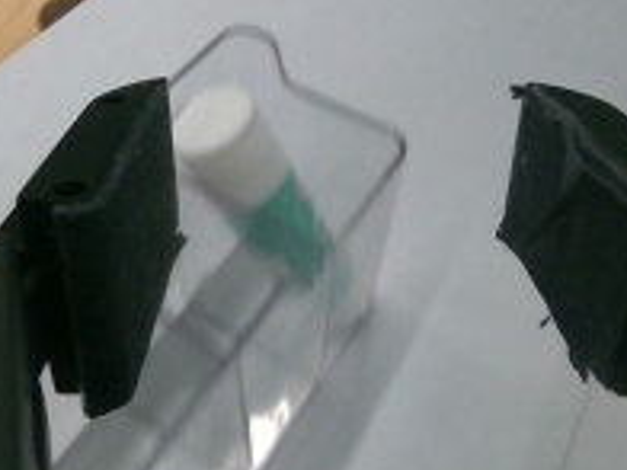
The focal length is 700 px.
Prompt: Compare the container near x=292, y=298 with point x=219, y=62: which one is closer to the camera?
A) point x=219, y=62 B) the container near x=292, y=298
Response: B

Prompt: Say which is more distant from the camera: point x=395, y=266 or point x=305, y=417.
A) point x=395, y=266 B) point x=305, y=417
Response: A

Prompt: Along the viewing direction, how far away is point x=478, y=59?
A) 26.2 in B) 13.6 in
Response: B

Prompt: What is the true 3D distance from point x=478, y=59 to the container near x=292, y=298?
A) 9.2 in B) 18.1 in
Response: A

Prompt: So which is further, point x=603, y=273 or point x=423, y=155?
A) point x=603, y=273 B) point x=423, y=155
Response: B

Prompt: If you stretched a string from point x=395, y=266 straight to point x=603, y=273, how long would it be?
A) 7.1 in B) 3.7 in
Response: A

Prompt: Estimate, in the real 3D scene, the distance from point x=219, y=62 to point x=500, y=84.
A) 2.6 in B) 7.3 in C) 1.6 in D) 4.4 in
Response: B

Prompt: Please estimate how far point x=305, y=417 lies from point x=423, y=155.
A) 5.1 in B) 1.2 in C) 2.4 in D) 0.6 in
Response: A

